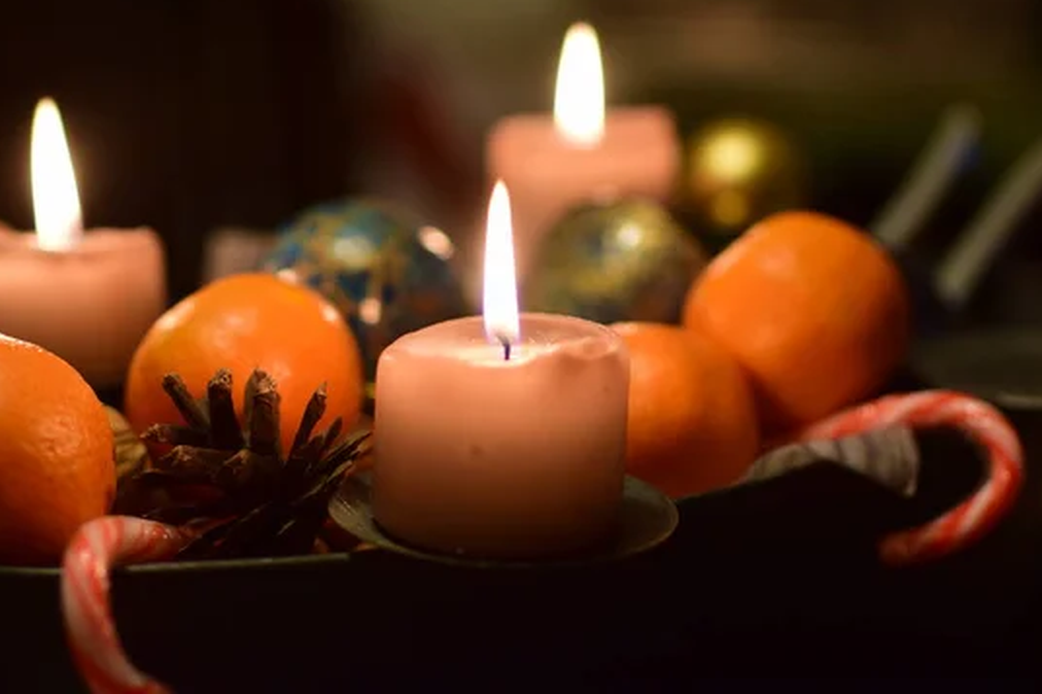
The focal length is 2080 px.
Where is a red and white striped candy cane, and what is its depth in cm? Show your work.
Pixel: (971, 428)
Edge pixels: (879, 399), (996, 521)
Apparent size = sqrt((996 - 879)**2 + (521 - 399)**2) = 169 px
Real size ~ 4.5 cm
Distance = focal length * real size / apparent size = 2080 * 4.5 / 169 = 55.4 cm
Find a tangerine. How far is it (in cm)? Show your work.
Pixel: (245, 347)
Edge pixels: (135, 354), (356, 348)
Apparent size = sqrt((356 - 135)**2 + (354 - 348)**2) = 221 px
Real size ~ 6.0 cm
Distance = focal length * real size / apparent size = 2080 * 6.0 / 221 = 56.5 cm
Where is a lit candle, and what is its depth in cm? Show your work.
Pixel: (502, 424)
Edge pixels: (486, 556), (506, 191)
Apparent size = sqrt((506 - 486)**2 + (556 - 191)**2) = 366 px
Real size ~ 8.5 cm
Distance = focal length * real size / apparent size = 2080 * 8.5 / 366 = 48.3 cm
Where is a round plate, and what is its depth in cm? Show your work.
Pixel: (628, 543)
Edge pixels: (333, 520), (675, 527)
Apparent size = sqrt((675 - 333)**2 + (527 - 520)**2) = 342 px
Real size ~ 8.2 cm
Distance = focal length * real size / apparent size = 2080 * 8.2 / 342 = 49.9 cm
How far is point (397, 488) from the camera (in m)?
0.488
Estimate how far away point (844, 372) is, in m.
0.613
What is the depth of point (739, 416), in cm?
58.2
